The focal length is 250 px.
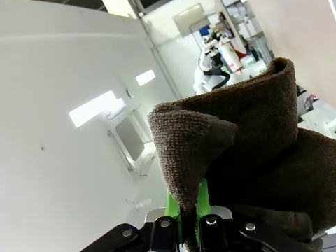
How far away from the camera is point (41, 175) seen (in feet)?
6.135

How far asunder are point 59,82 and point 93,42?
1280 mm

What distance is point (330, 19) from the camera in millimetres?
346

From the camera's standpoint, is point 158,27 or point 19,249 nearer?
point 19,249

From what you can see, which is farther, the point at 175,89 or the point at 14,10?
the point at 175,89

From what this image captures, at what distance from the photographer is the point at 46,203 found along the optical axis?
5.906 ft

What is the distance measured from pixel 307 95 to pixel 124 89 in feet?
8.497

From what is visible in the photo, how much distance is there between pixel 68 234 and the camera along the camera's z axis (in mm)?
1851

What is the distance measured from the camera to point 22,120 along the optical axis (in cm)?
188.7

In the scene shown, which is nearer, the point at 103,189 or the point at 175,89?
the point at 103,189

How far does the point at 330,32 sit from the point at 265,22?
513 millimetres

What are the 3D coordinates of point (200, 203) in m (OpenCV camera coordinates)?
(0.015, 0.037, 0.117)

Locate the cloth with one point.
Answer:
(262, 159)

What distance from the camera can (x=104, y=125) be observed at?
9.753 ft

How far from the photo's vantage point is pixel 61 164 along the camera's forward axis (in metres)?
2.116

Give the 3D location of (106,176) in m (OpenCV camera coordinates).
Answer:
(-0.650, 0.534, 2.597)

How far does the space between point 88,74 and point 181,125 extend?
3207 mm

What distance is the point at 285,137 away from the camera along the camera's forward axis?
13.7 cm
